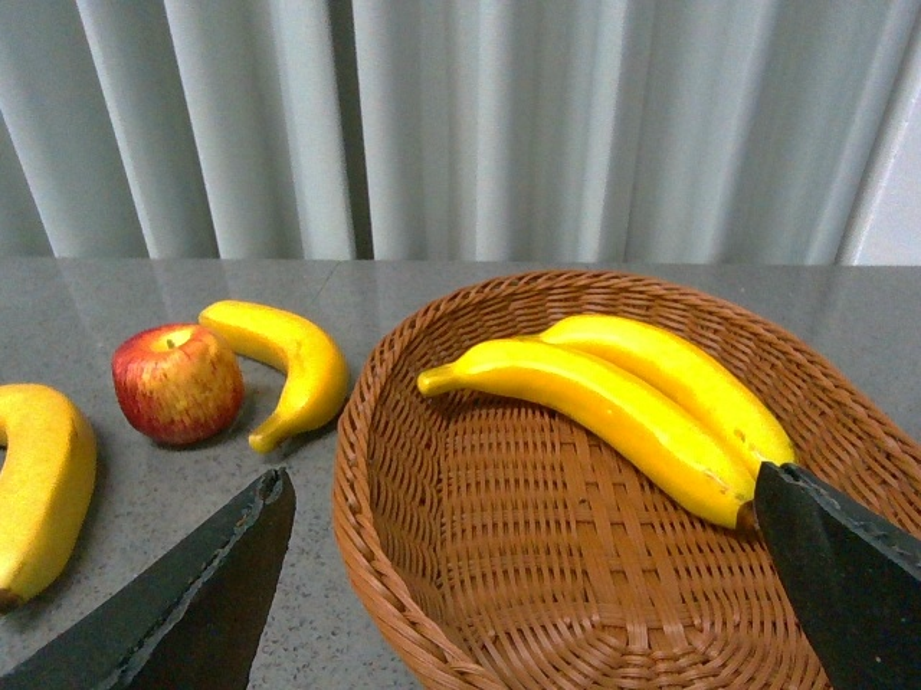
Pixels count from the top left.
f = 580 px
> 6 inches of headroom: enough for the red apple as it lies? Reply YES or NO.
YES
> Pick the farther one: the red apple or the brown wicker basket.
the red apple
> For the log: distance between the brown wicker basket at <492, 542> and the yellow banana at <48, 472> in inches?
9 inches
